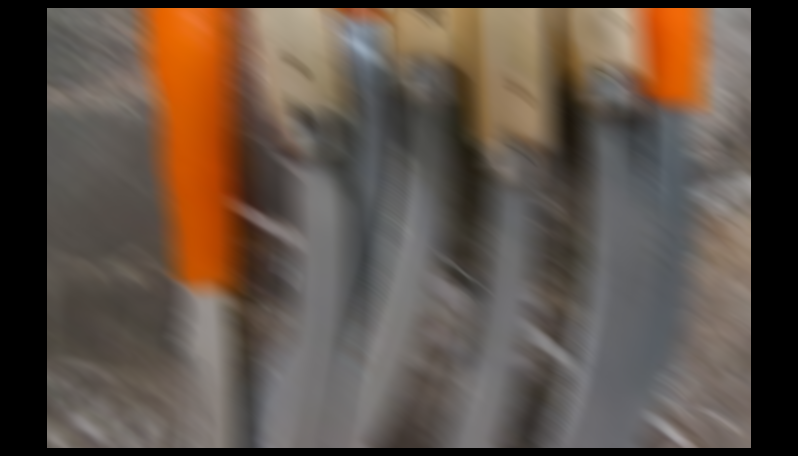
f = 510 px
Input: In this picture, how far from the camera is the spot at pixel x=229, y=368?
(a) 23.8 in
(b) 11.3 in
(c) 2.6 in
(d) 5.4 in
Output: (d) 5.4 in
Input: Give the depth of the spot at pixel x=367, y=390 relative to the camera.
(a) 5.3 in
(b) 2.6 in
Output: (a) 5.3 in
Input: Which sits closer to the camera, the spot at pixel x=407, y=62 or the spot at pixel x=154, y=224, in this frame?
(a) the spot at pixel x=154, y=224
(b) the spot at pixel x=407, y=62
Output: (b) the spot at pixel x=407, y=62
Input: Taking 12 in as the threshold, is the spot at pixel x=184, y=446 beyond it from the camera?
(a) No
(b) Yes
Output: (a) No
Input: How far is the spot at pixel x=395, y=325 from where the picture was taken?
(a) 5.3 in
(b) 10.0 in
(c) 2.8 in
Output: (a) 5.3 in
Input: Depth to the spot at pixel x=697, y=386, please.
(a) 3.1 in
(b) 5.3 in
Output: (b) 5.3 in
